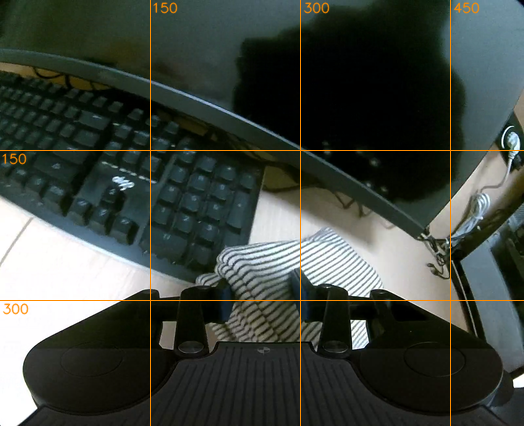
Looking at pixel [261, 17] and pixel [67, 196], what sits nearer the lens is pixel [261, 17].
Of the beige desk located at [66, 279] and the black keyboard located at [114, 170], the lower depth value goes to the beige desk.
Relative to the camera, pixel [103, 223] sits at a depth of 15.6cm.
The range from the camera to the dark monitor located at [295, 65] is 14.9cm.
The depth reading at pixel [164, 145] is 20.5cm.
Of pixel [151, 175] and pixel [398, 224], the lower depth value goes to pixel [151, 175].
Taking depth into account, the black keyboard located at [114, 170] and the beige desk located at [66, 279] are 9.8cm apart.
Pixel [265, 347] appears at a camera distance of 6.2cm.
